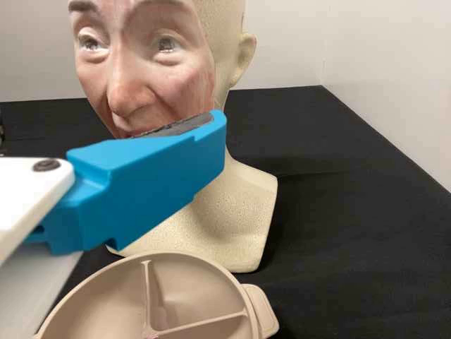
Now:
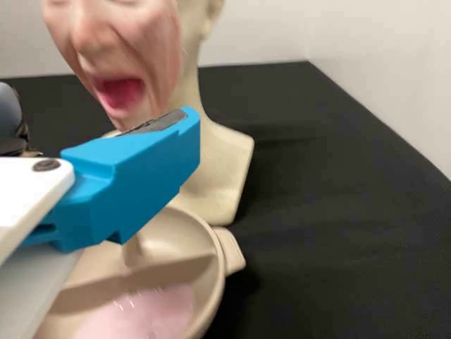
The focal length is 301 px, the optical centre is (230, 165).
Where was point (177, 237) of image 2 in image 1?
[202, 289]
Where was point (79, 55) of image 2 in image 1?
[115, 114]
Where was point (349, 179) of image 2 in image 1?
[378, 222]
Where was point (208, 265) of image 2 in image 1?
[238, 326]
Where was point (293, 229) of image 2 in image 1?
[323, 280]
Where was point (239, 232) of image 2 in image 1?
[266, 281]
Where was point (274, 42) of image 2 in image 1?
[289, 67]
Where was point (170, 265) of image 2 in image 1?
[198, 328]
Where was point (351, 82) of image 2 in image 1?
[370, 111]
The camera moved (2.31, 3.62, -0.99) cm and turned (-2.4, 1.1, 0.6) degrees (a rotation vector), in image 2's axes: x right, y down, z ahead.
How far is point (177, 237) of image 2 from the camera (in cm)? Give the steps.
Match in image 1: (202, 289)
Lens distortion: small
With the camera's turn undone = (202, 289) rotated by (2.4, -1.1, -0.6) degrees = (198, 275)
Shift in y = 275 - 237 = 38 px
Pixels from centre = 275 - 165 = 110 px
Depth = (focal length * move down - pixels from centre * move ahead) / shift = (301 * 3.62 - 110 * (-0.99)) / 38 = (1089.62 - (-108.9)) / 38 = 1198.52 / 38 = 31.5 cm
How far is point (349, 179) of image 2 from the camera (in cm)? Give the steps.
Match in image 1: (378, 222)
Lens distortion: small
With the camera's turn undone = (378, 222) rotated by (2.4, -1.1, -0.6) degrees = (370, 207)
Shift in y = 207 - 179 = 28 px
Pixels from centre = 207 - 165 = 42 px
Depth = (focal length * move down - pixels from centre * move ahead) / shift = (301 * 3.62 - 42 * (-0.99)) / 28 = (1089.62 - (-41.58)) / 28 = 1131.2 / 28 = 40.4 cm
